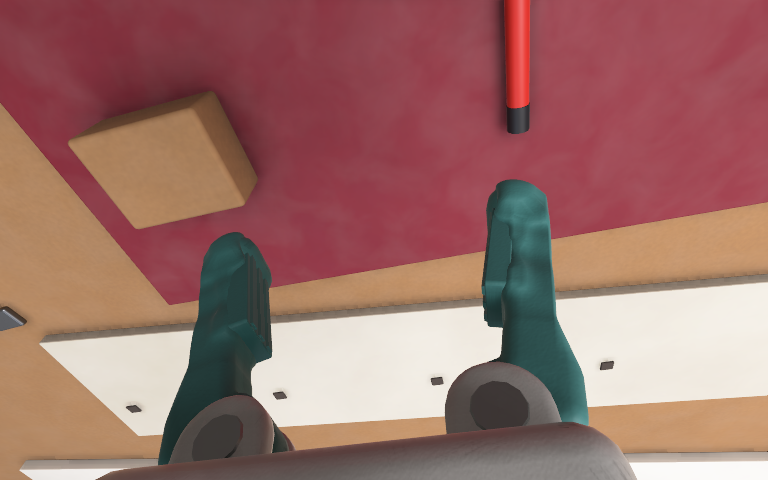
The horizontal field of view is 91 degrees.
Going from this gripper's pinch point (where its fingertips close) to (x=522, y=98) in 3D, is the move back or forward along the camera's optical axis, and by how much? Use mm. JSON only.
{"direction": "forward", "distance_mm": 151}

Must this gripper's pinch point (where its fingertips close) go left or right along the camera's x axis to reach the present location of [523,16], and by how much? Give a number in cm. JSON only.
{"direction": "right", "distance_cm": 9.4}

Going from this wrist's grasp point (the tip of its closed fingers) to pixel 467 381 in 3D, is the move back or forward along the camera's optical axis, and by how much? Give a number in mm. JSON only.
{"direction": "back", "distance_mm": 57}

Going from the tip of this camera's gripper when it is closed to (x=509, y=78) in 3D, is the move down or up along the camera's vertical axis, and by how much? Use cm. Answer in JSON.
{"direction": "up", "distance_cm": 11.4}

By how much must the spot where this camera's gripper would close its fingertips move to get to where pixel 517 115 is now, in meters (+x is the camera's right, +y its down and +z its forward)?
(0.104, -0.091, 0.158)

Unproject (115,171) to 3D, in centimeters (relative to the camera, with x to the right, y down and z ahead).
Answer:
(-19.7, -5.0, 27.6)

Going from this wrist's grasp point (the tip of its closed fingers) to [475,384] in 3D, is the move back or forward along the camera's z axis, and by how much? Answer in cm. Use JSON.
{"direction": "back", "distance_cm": 5.8}

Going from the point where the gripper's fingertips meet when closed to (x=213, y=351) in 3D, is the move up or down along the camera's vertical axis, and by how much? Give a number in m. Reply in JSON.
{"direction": "down", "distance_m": 0.028}

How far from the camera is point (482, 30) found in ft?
0.857

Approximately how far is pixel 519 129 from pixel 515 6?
83 millimetres

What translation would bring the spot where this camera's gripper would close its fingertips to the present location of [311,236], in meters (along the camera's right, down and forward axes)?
(-0.067, -0.001, 0.246)

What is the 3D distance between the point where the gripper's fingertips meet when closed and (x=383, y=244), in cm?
25.3

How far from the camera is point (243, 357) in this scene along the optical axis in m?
0.093

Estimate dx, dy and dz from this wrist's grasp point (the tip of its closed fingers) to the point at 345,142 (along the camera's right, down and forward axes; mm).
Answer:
(-28, -79, 188)

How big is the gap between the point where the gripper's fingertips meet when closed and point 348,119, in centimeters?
20.1

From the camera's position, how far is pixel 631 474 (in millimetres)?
40

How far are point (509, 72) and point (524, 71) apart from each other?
0.033 ft

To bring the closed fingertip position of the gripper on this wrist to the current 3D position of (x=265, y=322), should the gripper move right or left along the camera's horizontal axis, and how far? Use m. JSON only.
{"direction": "left", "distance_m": 0.030}

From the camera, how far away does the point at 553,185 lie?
0.336 meters
